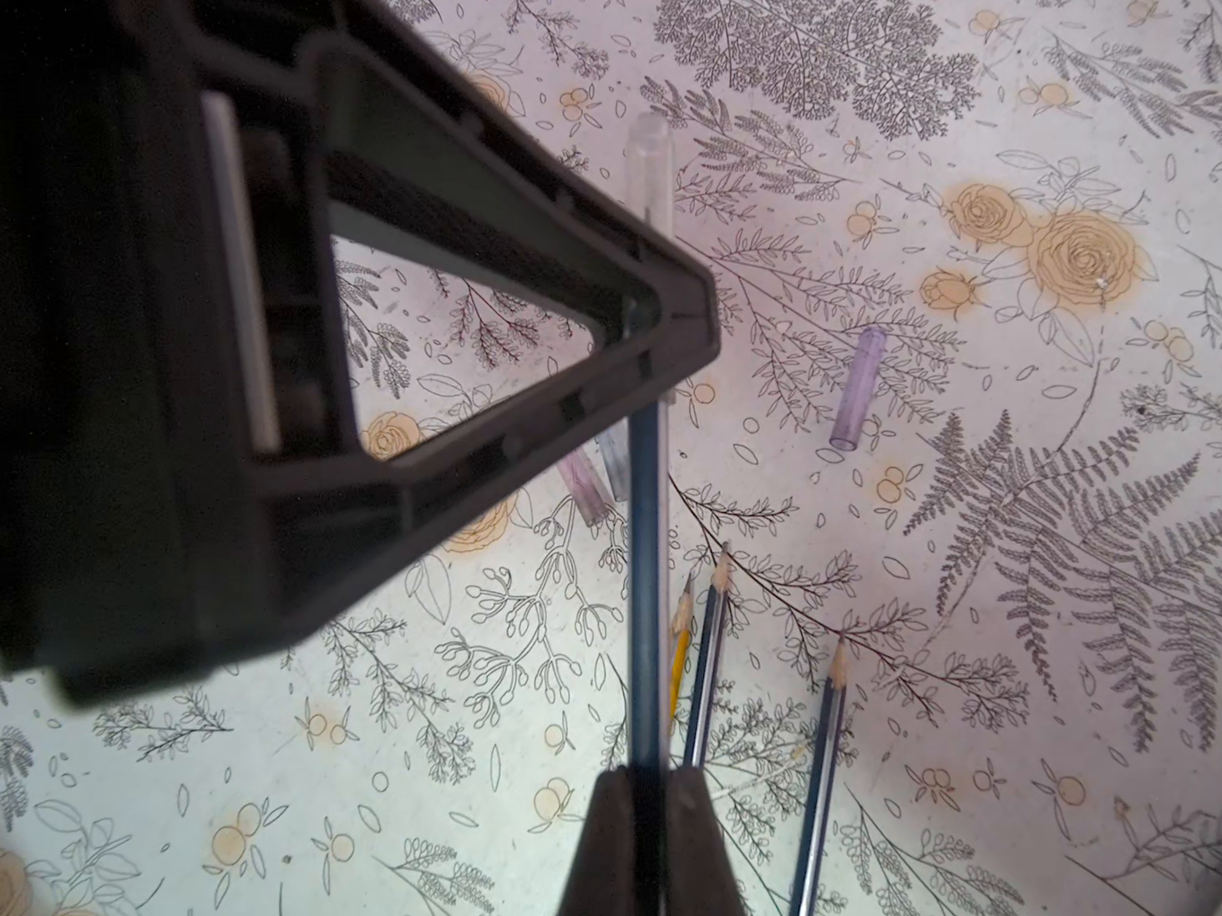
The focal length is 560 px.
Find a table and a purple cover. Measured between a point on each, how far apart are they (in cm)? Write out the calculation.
Table: at (1069, 534), depth: about 20.3 cm
Purple cover: at (857, 388), depth: about 21.3 cm
Gap across the image: about 8.9 cm
Depth gap = 21.3 - 20.3 = 1.0 cm
Distance = sqrt(gap across the image^2 + depth gap^2) = sqrt(8.9^2 + 1.0^2) = 9.0 cm
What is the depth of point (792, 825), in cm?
18.6
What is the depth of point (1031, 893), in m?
0.177
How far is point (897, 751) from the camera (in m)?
0.190
